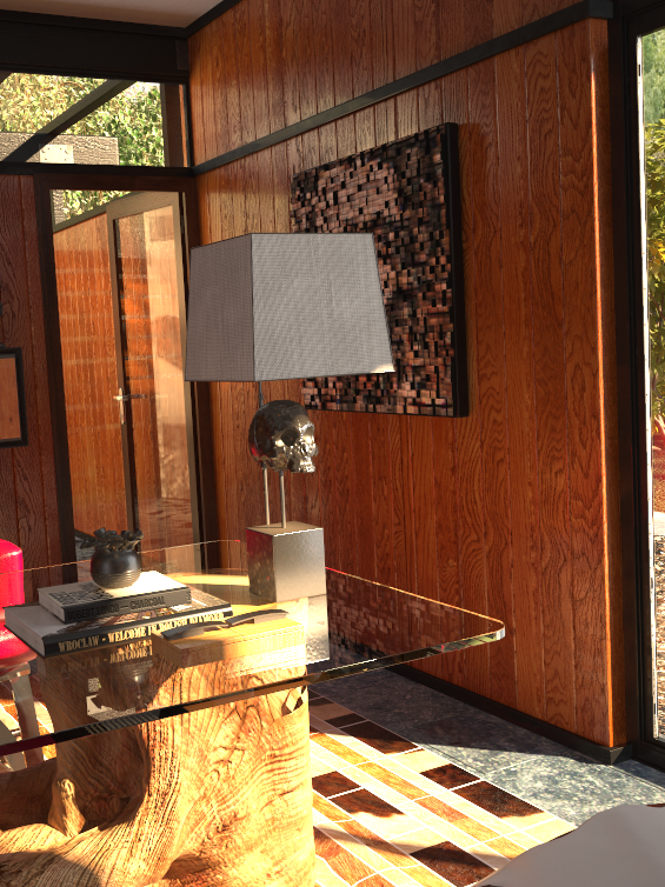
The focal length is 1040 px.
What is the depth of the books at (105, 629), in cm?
201.8
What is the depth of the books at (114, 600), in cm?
203.2
